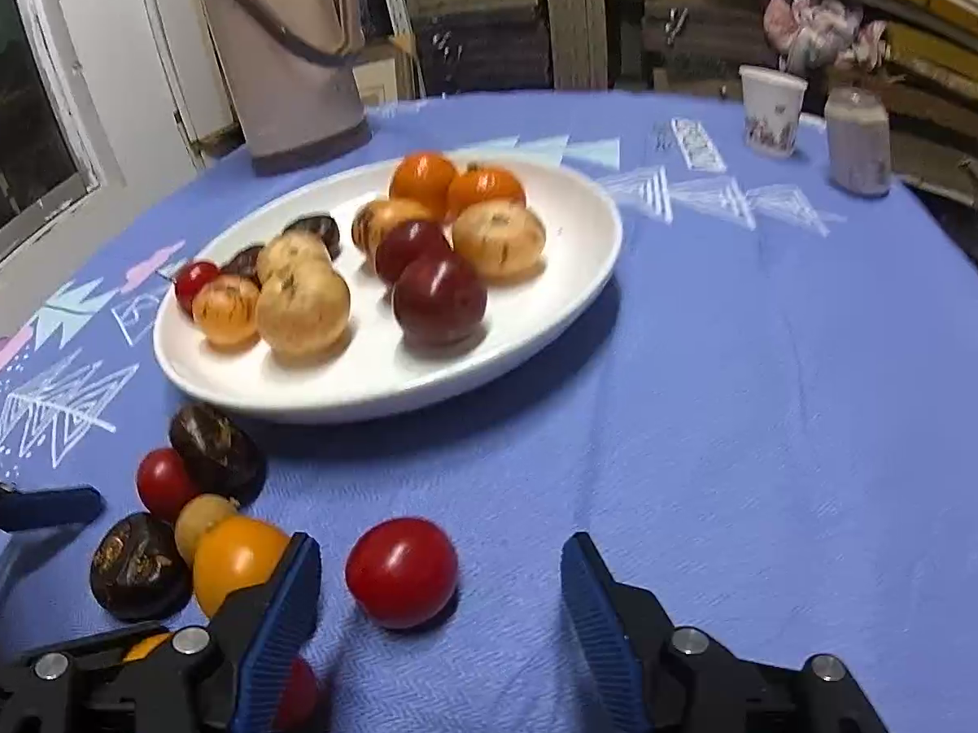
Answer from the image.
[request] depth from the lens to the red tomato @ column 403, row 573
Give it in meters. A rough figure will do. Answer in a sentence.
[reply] Measured from the camera, the red tomato @ column 403, row 573 is 0.13 m away.
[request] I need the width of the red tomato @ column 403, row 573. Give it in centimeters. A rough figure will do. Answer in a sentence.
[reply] The real-world width of the red tomato @ column 403, row 573 is close to 3 cm.
